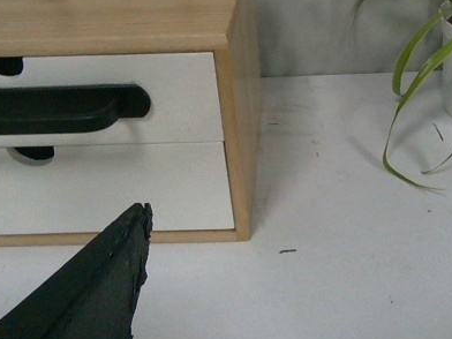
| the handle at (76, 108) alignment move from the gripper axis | left 15.4 cm, down 9.7 cm |
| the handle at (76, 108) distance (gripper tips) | 27.2 cm |
